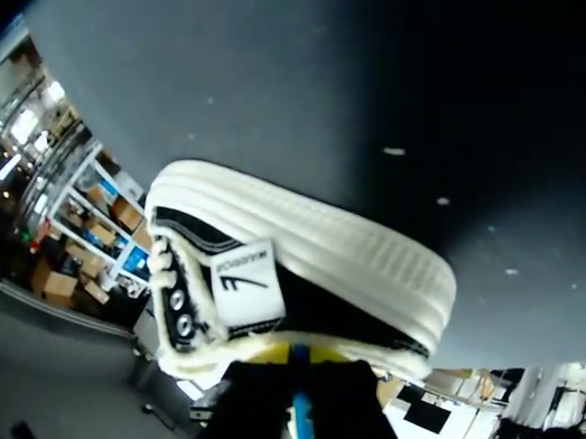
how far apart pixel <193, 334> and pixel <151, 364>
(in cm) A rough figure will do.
about 449 centimeters
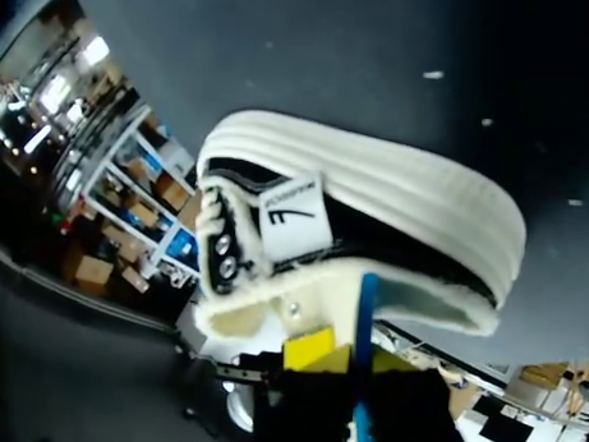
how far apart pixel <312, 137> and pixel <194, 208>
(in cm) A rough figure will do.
about 251 centimeters
